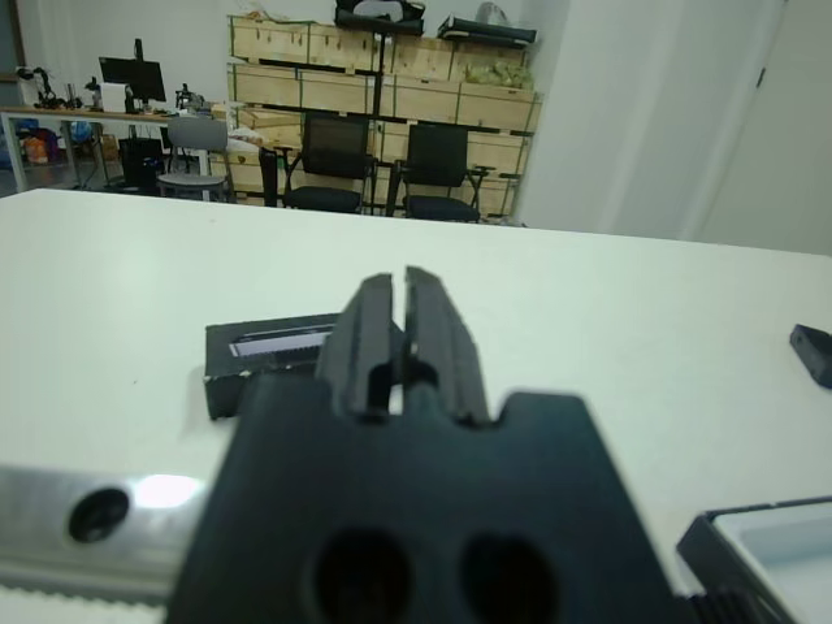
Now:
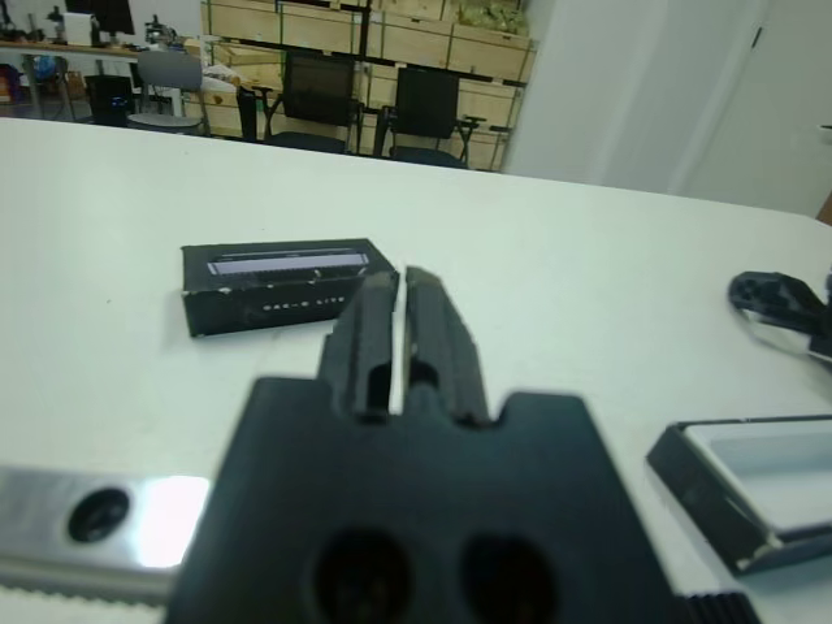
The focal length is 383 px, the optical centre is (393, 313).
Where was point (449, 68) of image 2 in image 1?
[458, 122]
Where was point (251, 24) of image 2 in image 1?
[273, 90]
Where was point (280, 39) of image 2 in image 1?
[299, 103]
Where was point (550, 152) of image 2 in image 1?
[560, 196]
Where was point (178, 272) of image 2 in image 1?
[202, 352]
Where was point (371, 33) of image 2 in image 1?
[383, 94]
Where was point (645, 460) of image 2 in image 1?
[676, 549]
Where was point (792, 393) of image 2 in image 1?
[824, 462]
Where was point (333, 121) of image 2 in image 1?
[349, 175]
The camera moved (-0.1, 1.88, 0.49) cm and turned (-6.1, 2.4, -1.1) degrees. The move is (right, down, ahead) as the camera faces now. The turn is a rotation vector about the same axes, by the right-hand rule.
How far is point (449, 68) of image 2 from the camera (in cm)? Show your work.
In image 1: (458, 122)
Lens distortion: small
With the camera's turn undone = (458, 122) rotated by (6.1, -2.4, 1.1) degrees = (449, 71)
Shift in y = 71 - 68 = 3 px, too small to triangulate
Estimated depth ≈ 224.2 cm
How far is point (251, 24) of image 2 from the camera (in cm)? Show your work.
In image 1: (273, 90)
Lens distortion: small
With the camera's turn undone = (273, 90) rotated by (6.1, -2.4, 1.1) degrees = (251, 25)
Shift in y = 25 - 24 = 1 px, too small to triangulate
Estimated depth ≈ 228.5 cm
